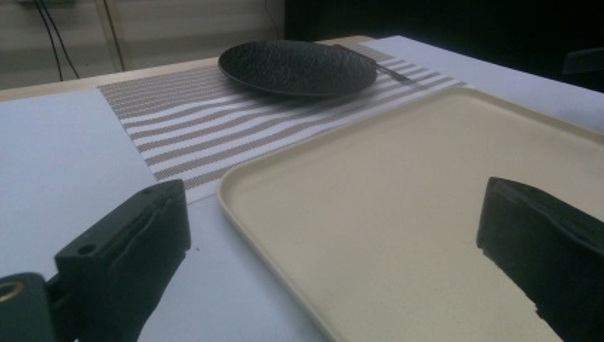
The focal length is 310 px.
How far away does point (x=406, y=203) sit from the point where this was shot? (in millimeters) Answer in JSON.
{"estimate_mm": 237}
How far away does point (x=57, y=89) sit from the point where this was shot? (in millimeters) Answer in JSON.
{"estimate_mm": 381}
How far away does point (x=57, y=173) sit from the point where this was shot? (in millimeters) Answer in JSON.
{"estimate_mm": 240}
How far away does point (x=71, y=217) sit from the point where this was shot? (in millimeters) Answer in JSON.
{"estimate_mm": 206}
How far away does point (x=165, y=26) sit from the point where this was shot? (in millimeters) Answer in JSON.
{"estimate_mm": 1421}
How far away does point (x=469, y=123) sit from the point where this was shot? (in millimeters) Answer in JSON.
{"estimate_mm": 354}
